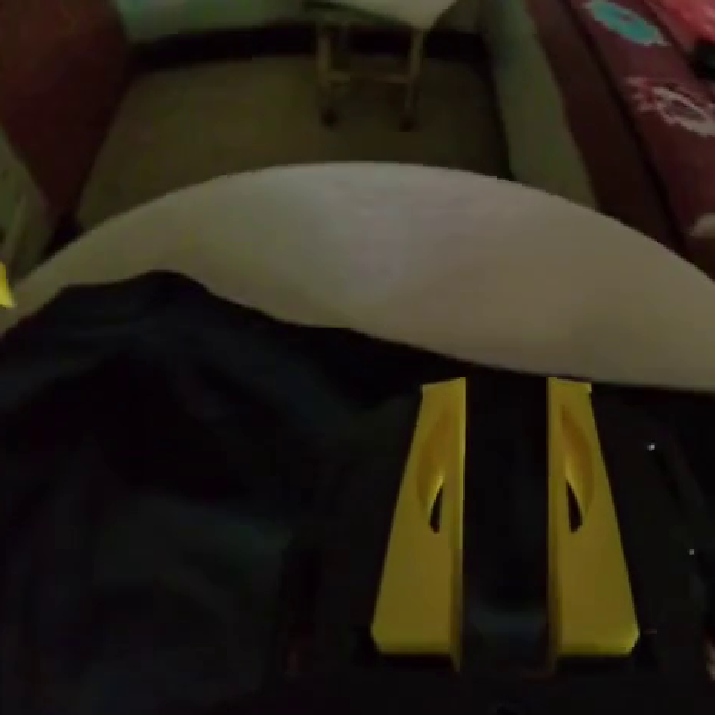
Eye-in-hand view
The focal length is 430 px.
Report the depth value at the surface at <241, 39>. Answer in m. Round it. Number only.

1.8

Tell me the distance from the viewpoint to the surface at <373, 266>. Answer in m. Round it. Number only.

0.4

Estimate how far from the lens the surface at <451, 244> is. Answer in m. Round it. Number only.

0.4

